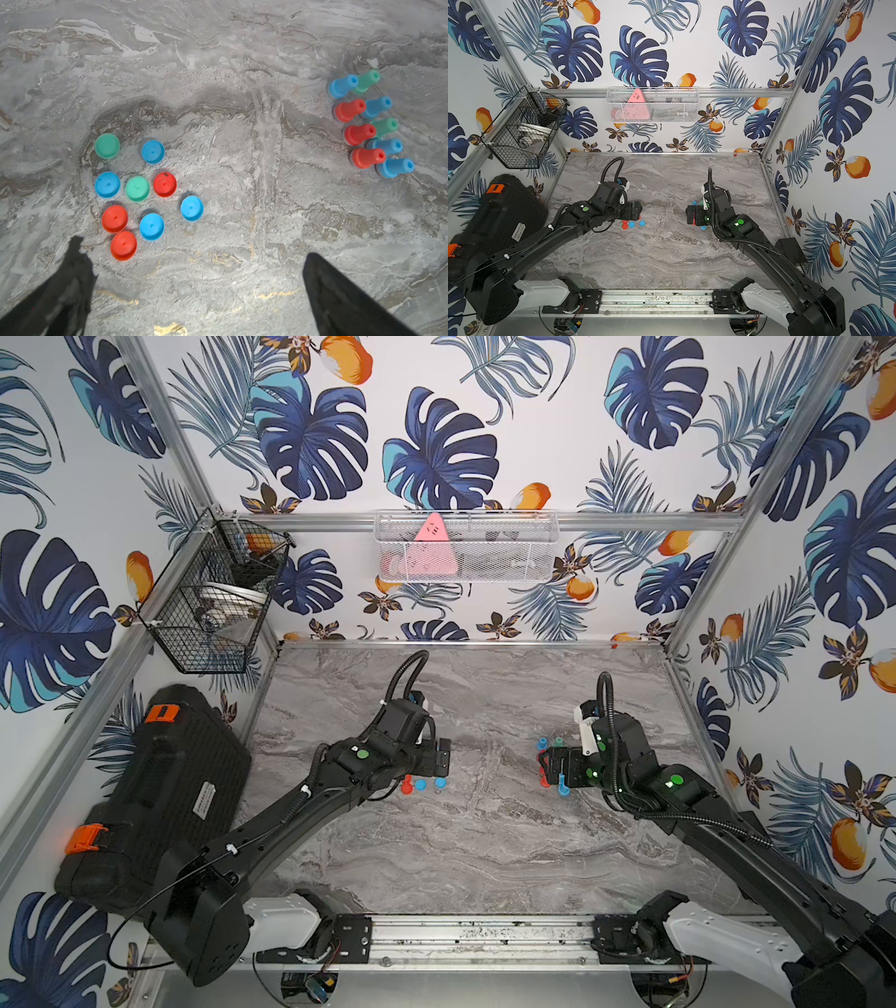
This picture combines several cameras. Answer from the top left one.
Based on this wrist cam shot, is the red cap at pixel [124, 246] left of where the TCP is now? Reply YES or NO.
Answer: YES
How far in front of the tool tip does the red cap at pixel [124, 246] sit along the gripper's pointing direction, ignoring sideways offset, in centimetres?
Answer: Still 9.8 centimetres.
